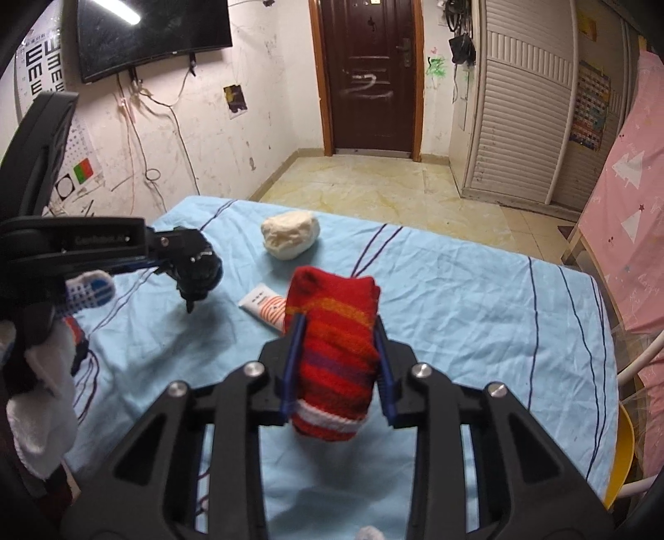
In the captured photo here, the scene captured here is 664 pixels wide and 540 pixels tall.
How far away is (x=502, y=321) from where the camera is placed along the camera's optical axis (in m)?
0.167

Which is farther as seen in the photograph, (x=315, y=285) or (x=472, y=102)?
(x=472, y=102)

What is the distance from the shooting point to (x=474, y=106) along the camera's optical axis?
1.209 metres

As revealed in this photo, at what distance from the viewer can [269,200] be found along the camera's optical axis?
71.59 inches

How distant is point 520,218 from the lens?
147.8 centimetres

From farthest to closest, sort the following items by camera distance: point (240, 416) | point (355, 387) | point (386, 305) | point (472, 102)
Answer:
point (472, 102)
point (386, 305)
point (355, 387)
point (240, 416)

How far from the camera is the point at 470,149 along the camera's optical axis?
1417 mm

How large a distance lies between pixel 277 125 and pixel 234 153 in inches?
26.19

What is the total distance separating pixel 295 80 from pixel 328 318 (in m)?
2.418

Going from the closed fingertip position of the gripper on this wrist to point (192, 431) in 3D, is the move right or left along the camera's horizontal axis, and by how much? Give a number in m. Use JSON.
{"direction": "left", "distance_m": 0.045}

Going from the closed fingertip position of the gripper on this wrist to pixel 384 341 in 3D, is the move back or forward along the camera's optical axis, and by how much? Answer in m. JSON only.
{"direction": "back", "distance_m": 0.036}

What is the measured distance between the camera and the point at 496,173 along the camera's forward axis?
146.4cm

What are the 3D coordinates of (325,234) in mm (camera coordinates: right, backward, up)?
(-11, -258, 28)

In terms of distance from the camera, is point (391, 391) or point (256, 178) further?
point (256, 178)

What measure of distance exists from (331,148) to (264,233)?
7.549 feet

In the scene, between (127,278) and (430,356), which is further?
(127,278)

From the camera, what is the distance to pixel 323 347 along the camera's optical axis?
0.304ft

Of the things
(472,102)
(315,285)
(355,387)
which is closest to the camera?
(355,387)

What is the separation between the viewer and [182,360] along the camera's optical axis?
16.3cm

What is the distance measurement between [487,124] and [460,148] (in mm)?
381

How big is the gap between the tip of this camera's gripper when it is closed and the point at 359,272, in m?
0.096

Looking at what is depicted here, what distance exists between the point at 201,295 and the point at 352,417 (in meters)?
0.146

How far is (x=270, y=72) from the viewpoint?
5.226ft

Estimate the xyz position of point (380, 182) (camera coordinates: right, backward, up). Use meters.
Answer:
(0.339, -1.879, 0.613)

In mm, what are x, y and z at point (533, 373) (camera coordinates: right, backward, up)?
(145, -133, -82)

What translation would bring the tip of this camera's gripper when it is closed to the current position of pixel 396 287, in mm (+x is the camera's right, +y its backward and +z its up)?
(48, -76, 16)

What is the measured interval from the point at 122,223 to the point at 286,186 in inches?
77.66
